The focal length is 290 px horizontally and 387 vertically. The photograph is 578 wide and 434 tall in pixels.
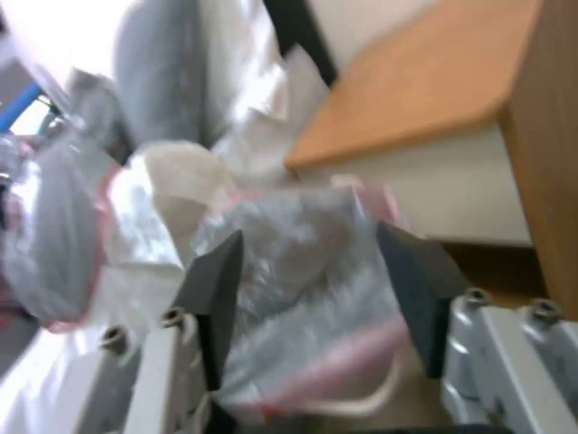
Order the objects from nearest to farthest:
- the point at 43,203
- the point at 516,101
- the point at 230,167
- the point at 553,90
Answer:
the point at 516,101
the point at 553,90
the point at 43,203
the point at 230,167

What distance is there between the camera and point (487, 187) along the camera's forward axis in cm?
35.2

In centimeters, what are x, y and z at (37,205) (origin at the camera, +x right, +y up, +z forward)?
(-37.9, 1.3, 43.2)

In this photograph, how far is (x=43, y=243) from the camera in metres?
0.423

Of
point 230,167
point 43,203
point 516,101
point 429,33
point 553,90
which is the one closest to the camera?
point 516,101

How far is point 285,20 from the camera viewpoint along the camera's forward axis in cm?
73.0

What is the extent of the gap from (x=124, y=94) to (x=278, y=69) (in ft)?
1.187

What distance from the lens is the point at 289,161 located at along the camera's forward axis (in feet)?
1.857

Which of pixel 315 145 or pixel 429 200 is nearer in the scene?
pixel 429 200

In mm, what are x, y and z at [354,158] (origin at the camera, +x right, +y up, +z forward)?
(97, 67, 438)

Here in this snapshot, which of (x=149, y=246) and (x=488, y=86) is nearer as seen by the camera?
(x=488, y=86)

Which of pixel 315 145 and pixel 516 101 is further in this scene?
pixel 315 145

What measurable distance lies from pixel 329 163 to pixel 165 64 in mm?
396

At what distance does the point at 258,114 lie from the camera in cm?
64.8

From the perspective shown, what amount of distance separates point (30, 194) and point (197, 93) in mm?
356

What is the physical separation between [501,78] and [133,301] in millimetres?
538

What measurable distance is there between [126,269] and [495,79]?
539 mm

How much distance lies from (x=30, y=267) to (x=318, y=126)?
0.499 meters

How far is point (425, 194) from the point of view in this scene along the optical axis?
0.416 metres

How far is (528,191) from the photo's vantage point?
329 millimetres

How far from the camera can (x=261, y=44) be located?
2.239 feet

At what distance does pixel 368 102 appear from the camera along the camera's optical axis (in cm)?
49.1

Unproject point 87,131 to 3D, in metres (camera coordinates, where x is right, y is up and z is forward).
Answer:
(-0.474, 0.152, 0.677)
